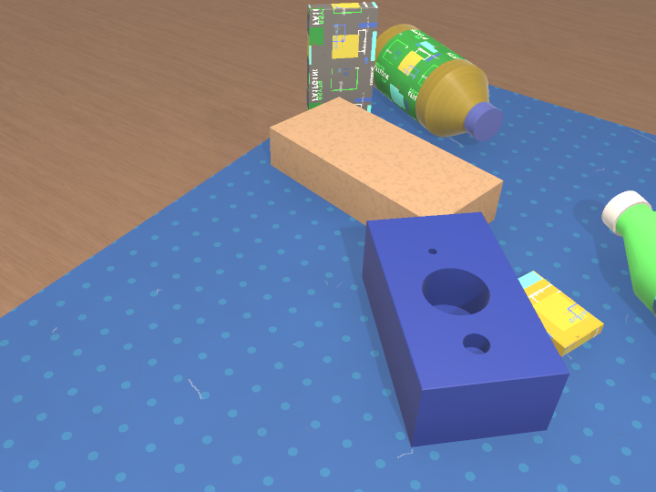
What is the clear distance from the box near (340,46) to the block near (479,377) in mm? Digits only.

217

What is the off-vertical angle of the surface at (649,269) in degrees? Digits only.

15

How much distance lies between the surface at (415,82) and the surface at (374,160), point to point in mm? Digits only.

115

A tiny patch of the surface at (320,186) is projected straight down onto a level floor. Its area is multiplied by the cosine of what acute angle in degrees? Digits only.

90

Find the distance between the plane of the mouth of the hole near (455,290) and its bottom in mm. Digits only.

31

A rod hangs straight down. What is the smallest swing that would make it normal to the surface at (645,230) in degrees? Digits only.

53

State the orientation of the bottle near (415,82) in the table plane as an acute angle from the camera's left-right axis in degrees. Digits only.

62

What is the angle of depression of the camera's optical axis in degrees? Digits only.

40

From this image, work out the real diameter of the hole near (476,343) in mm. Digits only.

14

